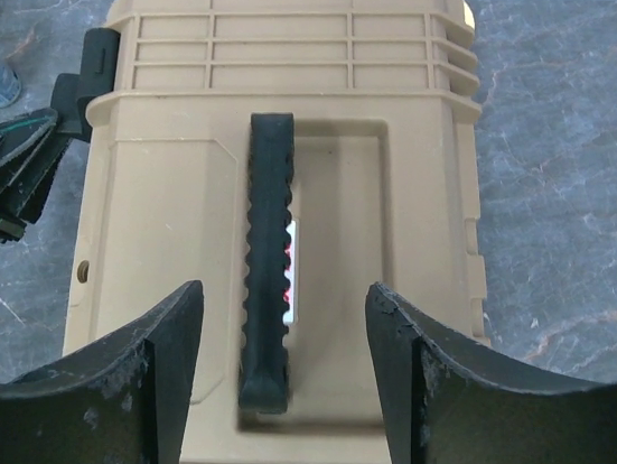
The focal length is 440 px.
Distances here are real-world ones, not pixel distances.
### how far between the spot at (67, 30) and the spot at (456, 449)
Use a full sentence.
The real-world distance between the spot at (67, 30) and the spot at (456, 449) is approximately 62.1 cm.

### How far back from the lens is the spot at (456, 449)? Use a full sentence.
The spot at (456, 449) sits 7.5 cm from the camera.

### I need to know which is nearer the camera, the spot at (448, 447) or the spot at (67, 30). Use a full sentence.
Checking the spot at (448, 447) against the spot at (67, 30), the one with less depth is the spot at (448, 447).

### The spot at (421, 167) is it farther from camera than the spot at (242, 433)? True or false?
true

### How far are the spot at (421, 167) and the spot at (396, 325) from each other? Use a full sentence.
Taking depth into account, the spot at (421, 167) and the spot at (396, 325) are 15.3 cm apart.

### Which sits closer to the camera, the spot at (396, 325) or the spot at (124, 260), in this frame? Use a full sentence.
Of the spot at (396, 325) and the spot at (124, 260), nearest the camera position is the spot at (396, 325).

